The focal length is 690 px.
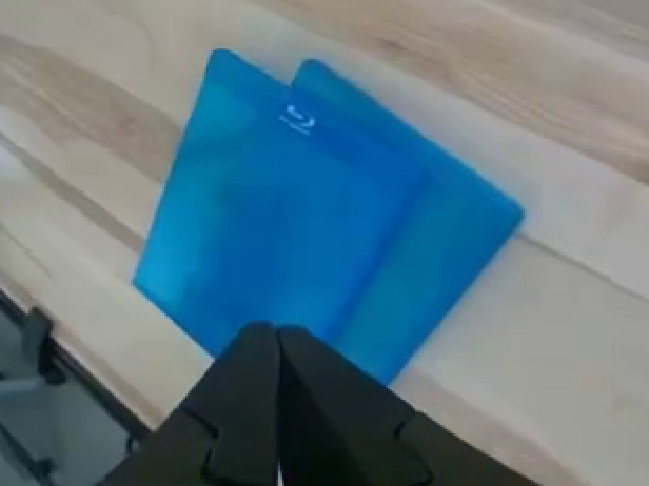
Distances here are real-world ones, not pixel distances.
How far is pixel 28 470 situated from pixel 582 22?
2.194 metres

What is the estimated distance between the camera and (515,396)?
0.360 metres

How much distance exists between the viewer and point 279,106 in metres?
0.368

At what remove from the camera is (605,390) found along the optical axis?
1.108 ft

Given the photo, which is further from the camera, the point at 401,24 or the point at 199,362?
the point at 199,362

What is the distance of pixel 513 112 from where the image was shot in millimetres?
329

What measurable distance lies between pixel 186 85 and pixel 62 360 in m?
0.273

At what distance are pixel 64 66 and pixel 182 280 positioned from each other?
188 millimetres

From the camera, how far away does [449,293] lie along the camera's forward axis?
358 mm

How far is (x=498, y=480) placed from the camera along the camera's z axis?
64 mm

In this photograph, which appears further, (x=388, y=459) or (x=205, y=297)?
(x=205, y=297)

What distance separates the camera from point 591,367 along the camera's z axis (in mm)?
338

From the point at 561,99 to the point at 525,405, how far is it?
0.148 metres

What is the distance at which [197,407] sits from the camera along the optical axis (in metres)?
0.073

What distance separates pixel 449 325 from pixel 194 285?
0.154m

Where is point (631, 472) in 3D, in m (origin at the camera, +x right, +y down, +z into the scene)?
(0.138, 0.105, 0.340)

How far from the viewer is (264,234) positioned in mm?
393

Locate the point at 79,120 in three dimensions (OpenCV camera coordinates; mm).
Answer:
(-179, -90, 477)

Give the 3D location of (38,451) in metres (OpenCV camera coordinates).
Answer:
(-0.901, 0.663, 2.052)

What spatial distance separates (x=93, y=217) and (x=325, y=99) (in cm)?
21.9

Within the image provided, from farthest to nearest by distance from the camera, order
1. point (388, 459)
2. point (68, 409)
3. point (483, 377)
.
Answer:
1. point (68, 409)
2. point (483, 377)
3. point (388, 459)

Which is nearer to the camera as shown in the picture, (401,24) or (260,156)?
(401,24)

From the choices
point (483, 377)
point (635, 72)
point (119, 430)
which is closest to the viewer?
point (635, 72)
